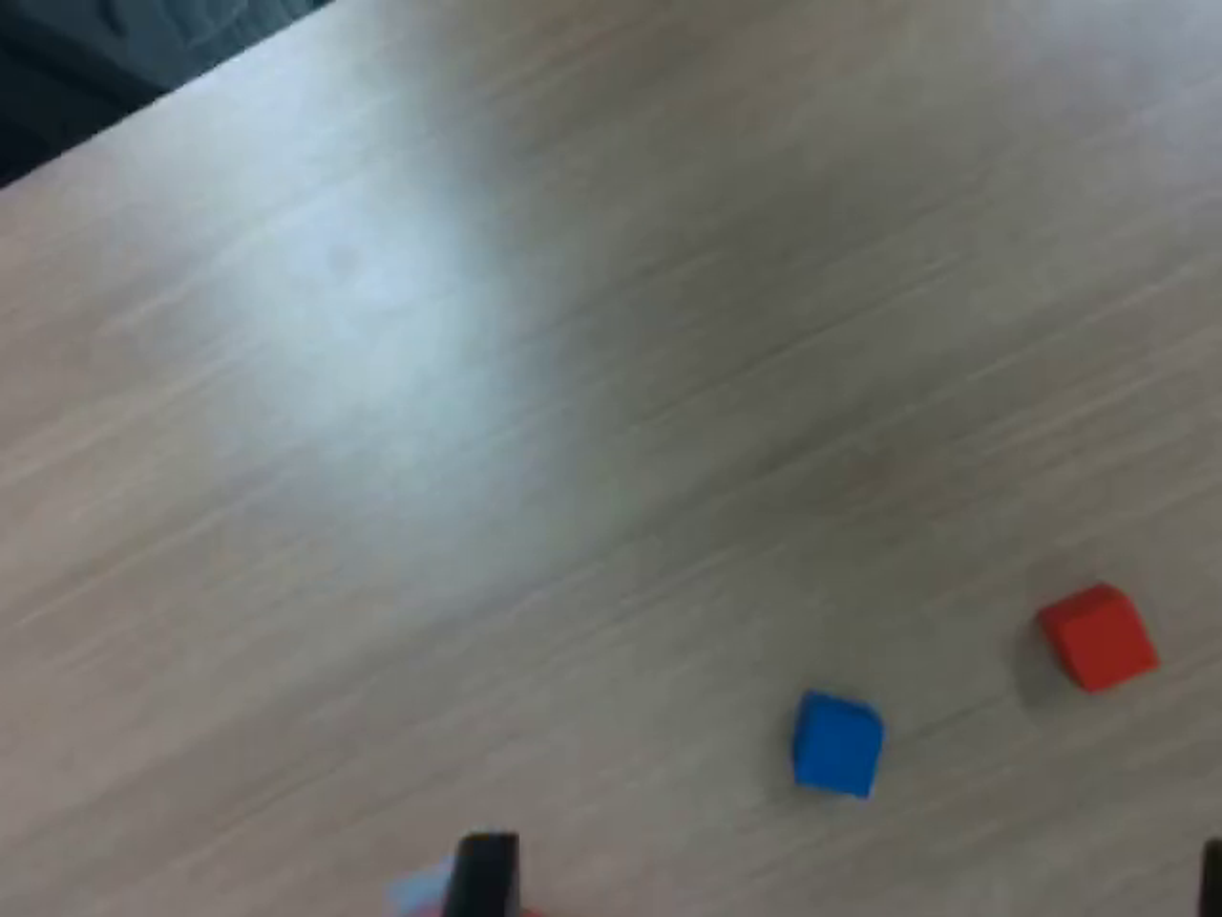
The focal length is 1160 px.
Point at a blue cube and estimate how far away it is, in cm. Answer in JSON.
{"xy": [837, 736], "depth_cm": 39.5}
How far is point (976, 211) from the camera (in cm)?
40.9
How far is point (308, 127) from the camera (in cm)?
42.1
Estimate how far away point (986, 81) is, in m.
0.406
